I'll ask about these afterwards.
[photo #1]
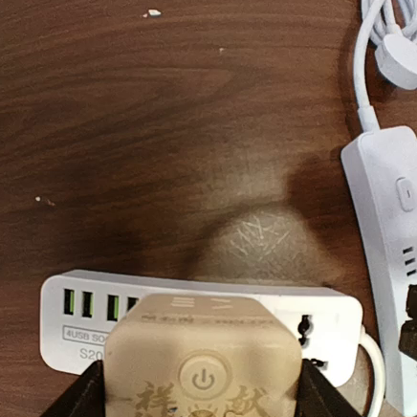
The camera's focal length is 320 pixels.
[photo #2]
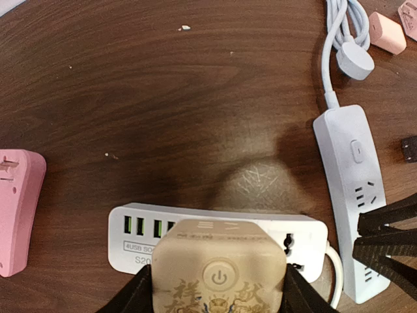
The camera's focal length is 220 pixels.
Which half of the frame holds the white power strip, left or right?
right
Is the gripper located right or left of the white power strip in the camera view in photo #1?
left
